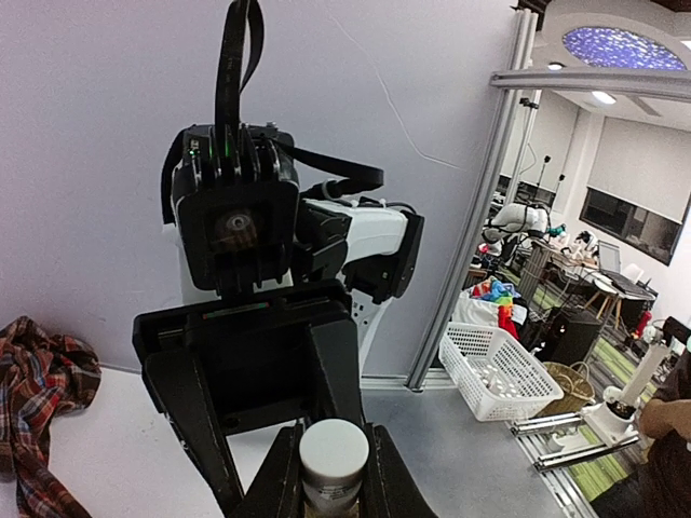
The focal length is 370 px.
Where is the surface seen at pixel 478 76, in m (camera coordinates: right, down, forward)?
(0.270, -0.334, 0.607)

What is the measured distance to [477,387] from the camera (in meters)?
0.767

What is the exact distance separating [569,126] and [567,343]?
3766 mm

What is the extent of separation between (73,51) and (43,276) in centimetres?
45.9

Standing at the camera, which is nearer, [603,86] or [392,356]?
[603,86]

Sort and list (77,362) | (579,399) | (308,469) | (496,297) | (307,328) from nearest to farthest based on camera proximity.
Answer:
(308,469)
(307,328)
(77,362)
(496,297)
(579,399)

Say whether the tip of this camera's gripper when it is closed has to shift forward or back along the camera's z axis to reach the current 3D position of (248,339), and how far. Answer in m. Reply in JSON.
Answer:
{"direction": "forward", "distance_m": 0.050}

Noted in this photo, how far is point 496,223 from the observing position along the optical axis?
6.336ft

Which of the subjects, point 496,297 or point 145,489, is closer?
point 145,489

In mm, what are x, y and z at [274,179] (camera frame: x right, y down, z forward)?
(-16, -19, 96)

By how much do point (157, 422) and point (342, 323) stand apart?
628 millimetres

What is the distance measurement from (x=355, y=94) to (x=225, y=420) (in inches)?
22.22

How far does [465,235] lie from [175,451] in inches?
27.40

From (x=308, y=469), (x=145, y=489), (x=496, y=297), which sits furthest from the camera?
(x=496, y=297)

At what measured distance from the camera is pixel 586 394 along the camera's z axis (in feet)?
5.666

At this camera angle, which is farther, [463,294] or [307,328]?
[463,294]

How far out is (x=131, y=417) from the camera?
580 millimetres

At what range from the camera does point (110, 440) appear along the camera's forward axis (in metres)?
0.512

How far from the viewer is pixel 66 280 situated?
2.040ft

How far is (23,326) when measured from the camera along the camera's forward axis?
56.4 cm

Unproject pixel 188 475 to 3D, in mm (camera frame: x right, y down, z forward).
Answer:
(-250, 376, 508)

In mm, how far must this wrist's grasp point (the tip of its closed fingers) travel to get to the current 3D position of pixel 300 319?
65

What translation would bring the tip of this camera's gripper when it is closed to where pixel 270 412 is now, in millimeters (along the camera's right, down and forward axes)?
(-32, 25, 69)

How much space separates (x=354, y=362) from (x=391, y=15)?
0.612 m

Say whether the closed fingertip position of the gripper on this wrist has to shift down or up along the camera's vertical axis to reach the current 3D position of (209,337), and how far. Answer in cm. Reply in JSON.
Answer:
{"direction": "up", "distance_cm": 1.8}

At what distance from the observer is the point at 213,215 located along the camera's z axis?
0.320 ft

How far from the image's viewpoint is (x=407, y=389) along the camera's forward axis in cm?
85.2
